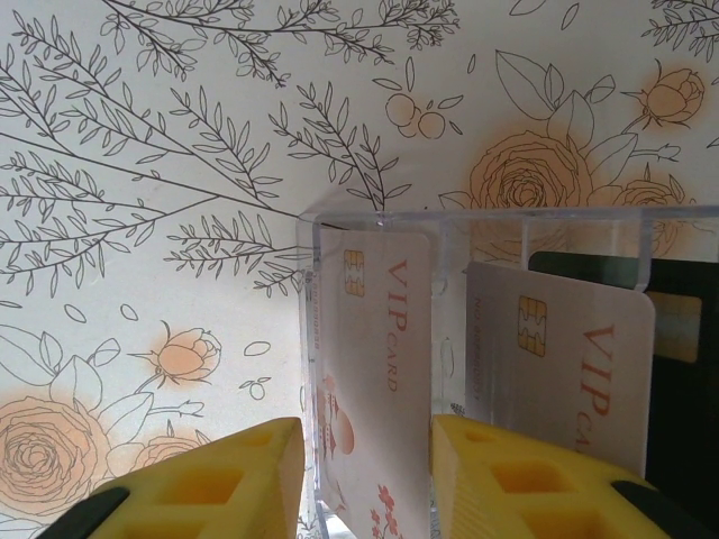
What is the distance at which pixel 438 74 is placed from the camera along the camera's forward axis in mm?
131

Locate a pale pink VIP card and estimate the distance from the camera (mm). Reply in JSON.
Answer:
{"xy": [376, 337], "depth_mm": 97}

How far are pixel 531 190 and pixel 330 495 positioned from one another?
11.1 centimetres

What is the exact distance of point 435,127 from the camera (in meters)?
0.133

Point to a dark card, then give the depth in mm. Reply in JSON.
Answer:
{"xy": [685, 275], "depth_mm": 69}

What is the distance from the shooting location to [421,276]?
0.269 feet

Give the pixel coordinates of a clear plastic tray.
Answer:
(449,219)

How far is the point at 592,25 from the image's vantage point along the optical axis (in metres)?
0.133

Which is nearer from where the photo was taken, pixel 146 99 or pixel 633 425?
pixel 633 425

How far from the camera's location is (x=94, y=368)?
0.133 m

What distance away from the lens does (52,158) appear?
0.124 metres

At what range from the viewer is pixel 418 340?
0.085m

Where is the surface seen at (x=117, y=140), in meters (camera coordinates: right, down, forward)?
(-0.071, -0.037, 0.125)

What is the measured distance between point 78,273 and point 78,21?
0.231 ft

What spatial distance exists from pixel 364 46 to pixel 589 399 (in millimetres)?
109

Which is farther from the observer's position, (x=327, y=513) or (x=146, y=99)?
(x=327, y=513)

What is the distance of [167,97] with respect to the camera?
12.5cm

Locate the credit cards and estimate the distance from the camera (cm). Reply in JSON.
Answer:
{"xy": [567, 337], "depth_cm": 8.1}

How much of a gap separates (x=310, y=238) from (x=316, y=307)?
0.068 ft

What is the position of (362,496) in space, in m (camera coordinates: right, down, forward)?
(0.000, 0.057, 0.109)

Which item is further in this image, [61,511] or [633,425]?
[61,511]
